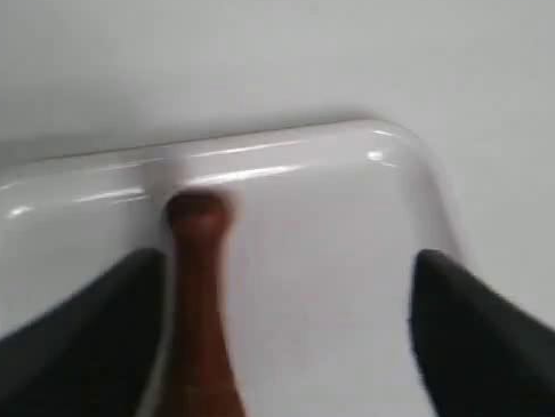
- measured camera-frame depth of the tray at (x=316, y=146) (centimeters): 25
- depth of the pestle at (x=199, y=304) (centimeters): 21
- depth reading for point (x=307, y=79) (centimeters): 26
